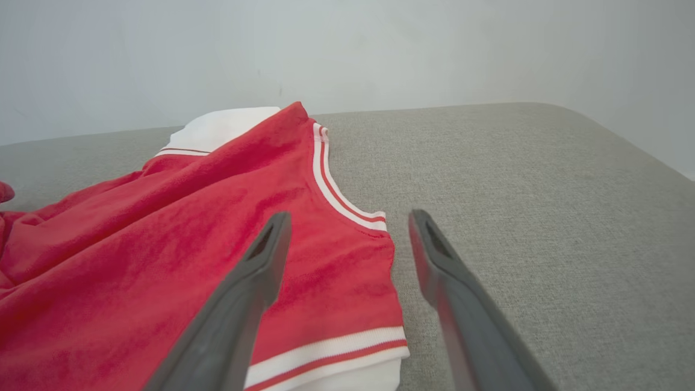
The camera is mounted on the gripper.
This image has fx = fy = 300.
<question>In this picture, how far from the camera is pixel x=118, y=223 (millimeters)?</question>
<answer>Approximately 214 millimeters</answer>
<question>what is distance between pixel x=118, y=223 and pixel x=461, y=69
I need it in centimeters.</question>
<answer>Approximately 57.9 centimeters</answer>
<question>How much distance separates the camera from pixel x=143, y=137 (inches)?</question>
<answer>Approximately 14.9 inches</answer>
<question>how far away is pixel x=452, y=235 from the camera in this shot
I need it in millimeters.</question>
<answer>Approximately 203 millimeters</answer>
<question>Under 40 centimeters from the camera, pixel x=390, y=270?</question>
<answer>Yes</answer>
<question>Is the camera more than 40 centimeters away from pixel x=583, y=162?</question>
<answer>No</answer>
